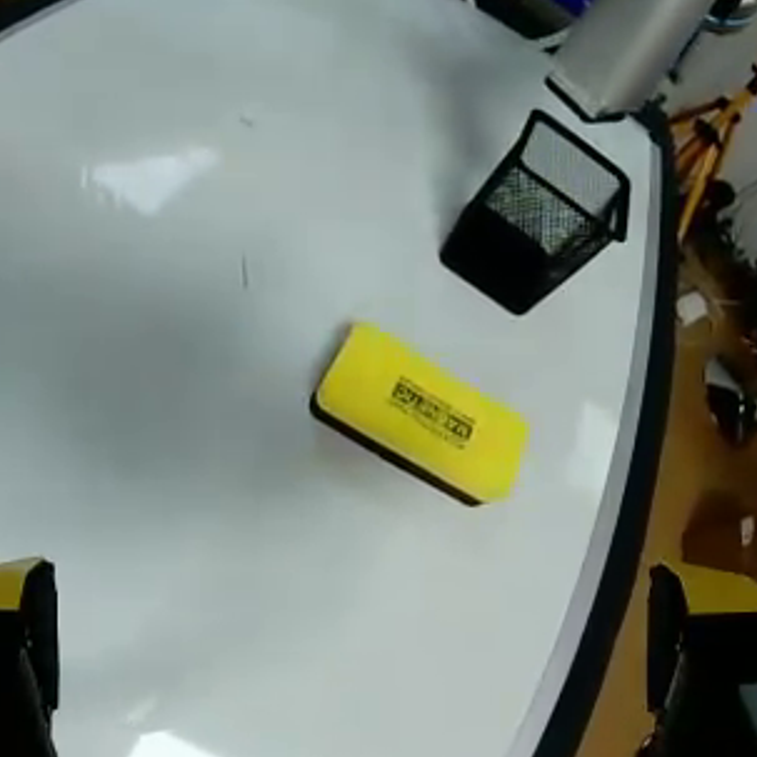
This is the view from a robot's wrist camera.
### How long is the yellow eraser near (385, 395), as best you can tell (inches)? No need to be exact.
5 in.

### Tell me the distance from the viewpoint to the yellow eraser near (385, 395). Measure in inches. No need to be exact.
10 in.

